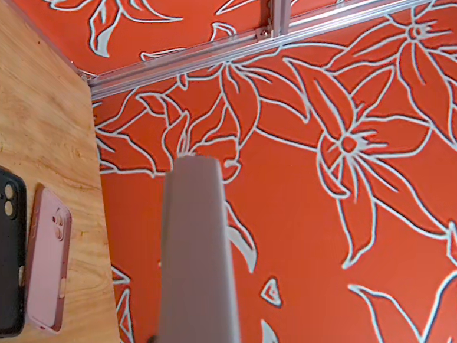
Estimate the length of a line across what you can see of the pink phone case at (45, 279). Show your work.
Actual size: about 15.3 cm
Edges: (41, 329), (54, 194)
Size in pixels = sqrt((54 - 41)^2 + (329 - 194)^2) = 136 px
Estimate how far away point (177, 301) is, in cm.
6.7
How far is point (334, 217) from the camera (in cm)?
69.5
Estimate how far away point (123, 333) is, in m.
0.715
